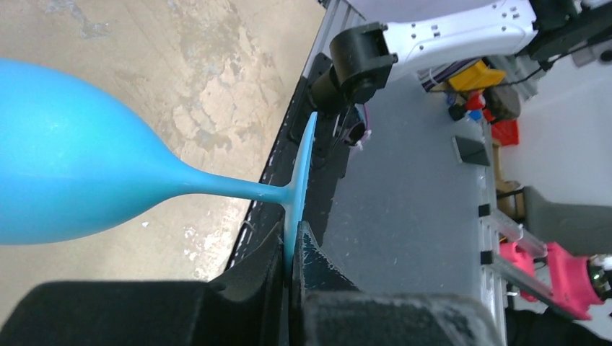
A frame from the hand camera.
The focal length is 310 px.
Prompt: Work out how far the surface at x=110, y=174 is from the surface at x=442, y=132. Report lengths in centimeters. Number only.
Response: 72.6

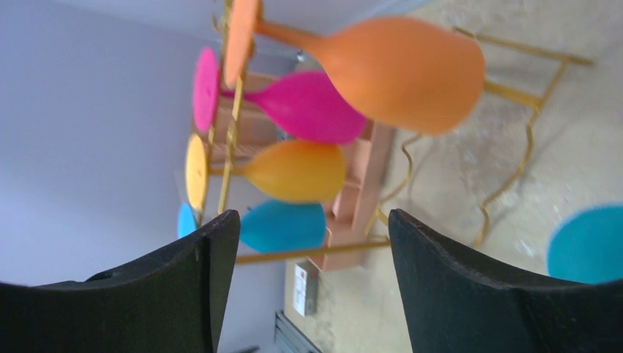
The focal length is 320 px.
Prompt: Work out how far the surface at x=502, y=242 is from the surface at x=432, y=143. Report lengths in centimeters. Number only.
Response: 17.0

